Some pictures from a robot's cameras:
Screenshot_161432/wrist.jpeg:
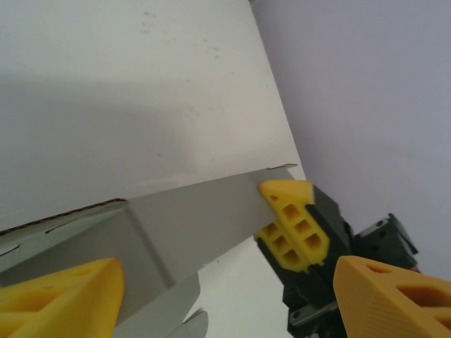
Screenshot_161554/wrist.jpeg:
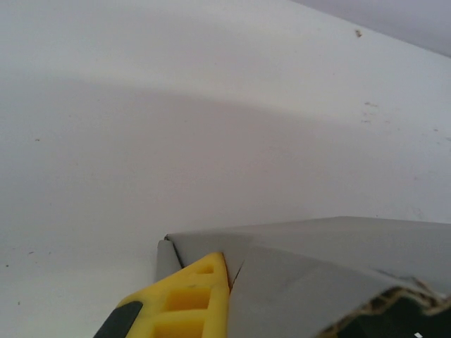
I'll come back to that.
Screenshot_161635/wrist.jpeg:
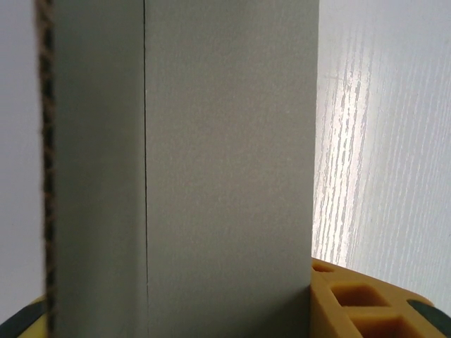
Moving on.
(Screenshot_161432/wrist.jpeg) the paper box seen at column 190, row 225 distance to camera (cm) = 12.5
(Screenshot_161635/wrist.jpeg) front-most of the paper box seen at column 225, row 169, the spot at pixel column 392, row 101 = paper box seen at column 225, row 169
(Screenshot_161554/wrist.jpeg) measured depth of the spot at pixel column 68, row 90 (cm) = 18.3
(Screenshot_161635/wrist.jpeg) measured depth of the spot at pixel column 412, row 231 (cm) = 17.8
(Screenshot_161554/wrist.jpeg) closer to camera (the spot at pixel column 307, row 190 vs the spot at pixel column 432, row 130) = spot at pixel column 307, row 190
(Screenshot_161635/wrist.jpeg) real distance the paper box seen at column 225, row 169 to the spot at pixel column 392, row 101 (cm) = 16.5
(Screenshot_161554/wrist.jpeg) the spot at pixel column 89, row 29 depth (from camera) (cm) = 20.7
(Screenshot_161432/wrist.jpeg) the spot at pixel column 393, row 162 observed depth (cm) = 62.2
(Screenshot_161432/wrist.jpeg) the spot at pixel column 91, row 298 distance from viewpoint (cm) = 7.6
